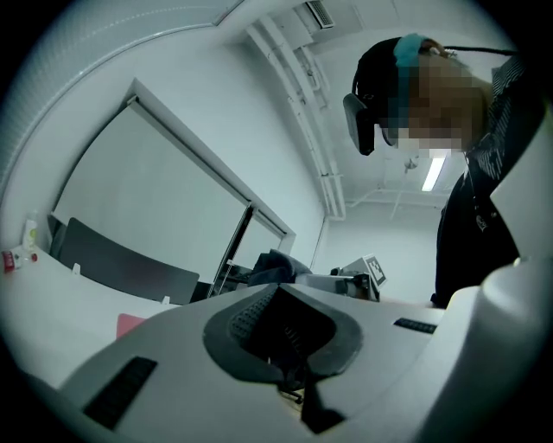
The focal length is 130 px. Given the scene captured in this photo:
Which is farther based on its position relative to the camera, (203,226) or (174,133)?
(203,226)

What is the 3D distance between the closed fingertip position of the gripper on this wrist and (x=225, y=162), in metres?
0.89

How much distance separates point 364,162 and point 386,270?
1873 mm

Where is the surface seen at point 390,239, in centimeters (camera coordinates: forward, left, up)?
(195.3, -208.3, -33.8)

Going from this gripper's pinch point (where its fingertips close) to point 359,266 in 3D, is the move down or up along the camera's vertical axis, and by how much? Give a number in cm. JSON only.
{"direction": "down", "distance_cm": 3.5}

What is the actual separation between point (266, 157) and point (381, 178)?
200.4cm

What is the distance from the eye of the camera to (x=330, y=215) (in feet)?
8.37

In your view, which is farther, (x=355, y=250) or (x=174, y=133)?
(x=355, y=250)

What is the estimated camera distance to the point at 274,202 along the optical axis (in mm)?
1282

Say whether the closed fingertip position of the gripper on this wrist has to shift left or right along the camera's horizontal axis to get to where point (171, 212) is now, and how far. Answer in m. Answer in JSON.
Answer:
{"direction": "left", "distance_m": 0.646}

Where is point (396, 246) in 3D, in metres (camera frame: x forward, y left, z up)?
(1.856, -2.153, -0.457)

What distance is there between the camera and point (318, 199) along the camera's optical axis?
2138 mm

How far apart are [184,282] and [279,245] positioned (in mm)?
1228

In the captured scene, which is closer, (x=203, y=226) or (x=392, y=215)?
(x=203, y=226)

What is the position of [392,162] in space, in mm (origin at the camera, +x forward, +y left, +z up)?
(1454, -1705, 866)

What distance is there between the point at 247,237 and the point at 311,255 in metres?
1.44

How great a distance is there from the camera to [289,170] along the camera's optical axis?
4.551 feet

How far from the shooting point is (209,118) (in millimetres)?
633

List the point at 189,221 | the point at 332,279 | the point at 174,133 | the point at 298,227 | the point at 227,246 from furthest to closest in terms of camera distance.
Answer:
1. the point at 298,227
2. the point at 227,246
3. the point at 189,221
4. the point at 174,133
5. the point at 332,279

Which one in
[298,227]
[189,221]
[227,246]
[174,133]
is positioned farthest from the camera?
[298,227]

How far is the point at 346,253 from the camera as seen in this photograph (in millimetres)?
2295

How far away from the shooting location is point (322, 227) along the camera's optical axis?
2.52 m

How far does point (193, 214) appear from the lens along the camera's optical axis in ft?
2.57

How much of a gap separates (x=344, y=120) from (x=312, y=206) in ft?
4.19

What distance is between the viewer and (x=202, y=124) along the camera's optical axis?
61.0 centimetres

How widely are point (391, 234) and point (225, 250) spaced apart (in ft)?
8.93

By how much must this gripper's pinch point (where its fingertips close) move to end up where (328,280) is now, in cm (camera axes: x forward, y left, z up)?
(6.9, -7.0, -3.7)
